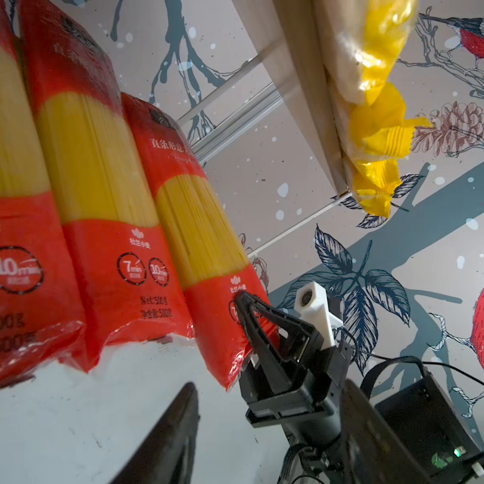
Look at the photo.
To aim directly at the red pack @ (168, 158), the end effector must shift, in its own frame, up.
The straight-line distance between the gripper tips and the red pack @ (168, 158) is 23 centimeters.
